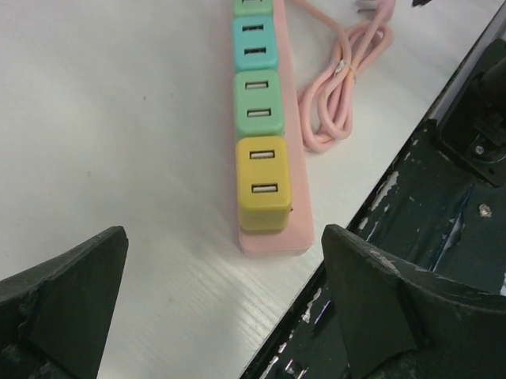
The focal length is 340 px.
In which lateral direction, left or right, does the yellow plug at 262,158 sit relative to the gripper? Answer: My answer: right.
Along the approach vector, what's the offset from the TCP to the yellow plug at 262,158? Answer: 4.0cm more.
